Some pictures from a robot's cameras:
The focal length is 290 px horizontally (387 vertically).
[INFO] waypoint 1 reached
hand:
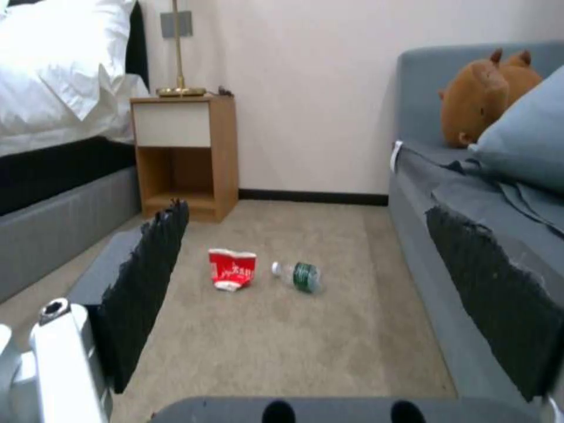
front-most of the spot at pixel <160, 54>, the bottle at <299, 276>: The bottle at <299, 276>.
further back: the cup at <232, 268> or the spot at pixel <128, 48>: The spot at pixel <128, 48>.
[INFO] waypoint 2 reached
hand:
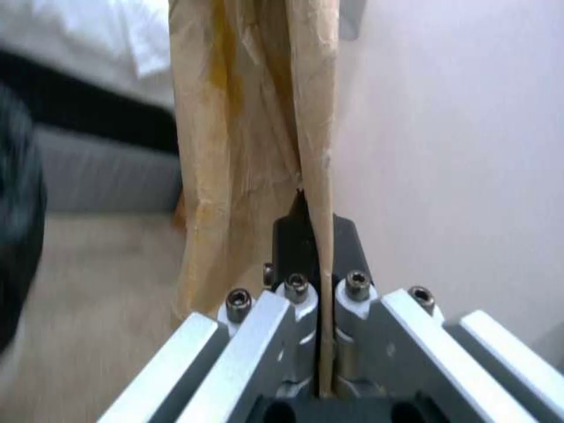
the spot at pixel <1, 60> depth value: 62 centimetres.
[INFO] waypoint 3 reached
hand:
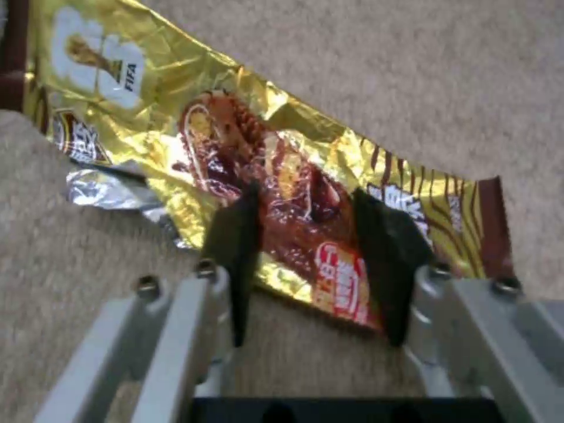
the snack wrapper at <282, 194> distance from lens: 14 centimetres.
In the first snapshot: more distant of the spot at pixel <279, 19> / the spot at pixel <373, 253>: The spot at pixel <279, 19>.
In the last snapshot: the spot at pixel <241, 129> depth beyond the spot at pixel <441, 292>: 6 centimetres.
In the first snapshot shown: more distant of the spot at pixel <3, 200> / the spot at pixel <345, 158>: The spot at pixel <345, 158>.
